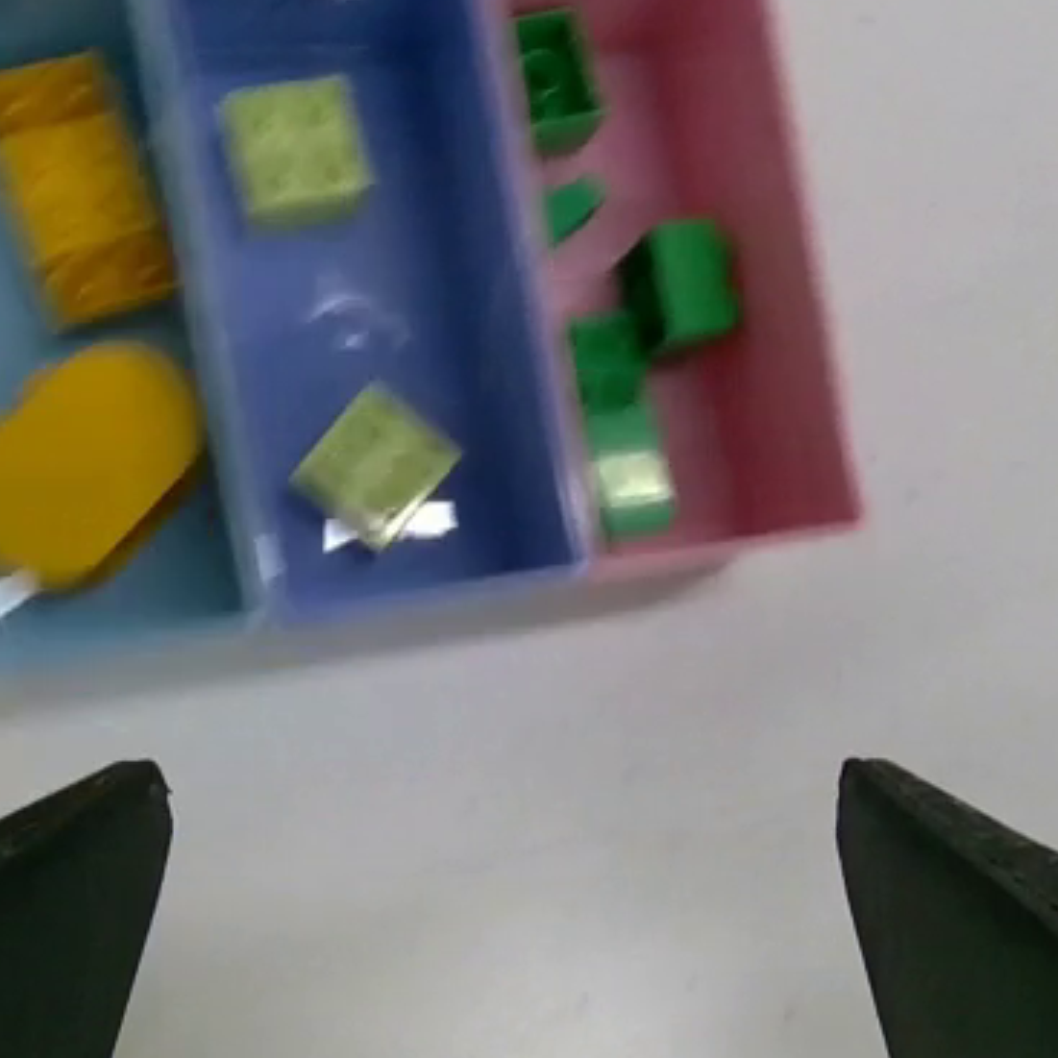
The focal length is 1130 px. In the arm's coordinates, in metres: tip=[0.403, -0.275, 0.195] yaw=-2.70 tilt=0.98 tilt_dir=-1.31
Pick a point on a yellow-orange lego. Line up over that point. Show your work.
Yellow-orange lego: at (64, 162)
Where the gripper would land: (359, 761)
Error right in the image ≈ -0.079 m
Error up in the image ≈ 0.153 m
Image right, in the arm's axes = (cos(yaw), sin(yaw)) = (cos(-2.70), sin(-2.70)) = (-0.904, -0.427)
Image up, in the arm's axes = (-sin(yaw), cos(yaw)) = (0.427, -0.904)
Move = error right × image right + error up × image up = -0.079 × (-0.904, -0.427) + 0.153 × (0.427, -0.904) = (0.137, -0.105) m
Target = tip + move = (0.403, -0.275) + (0.137, -0.105) = (0.540, -0.380) m
Length of the move = √(0.137² + (-0.105)²) = 0.173 m
Already lined up (within 0.02 m)? 0.173 ≥ 0.02, so no
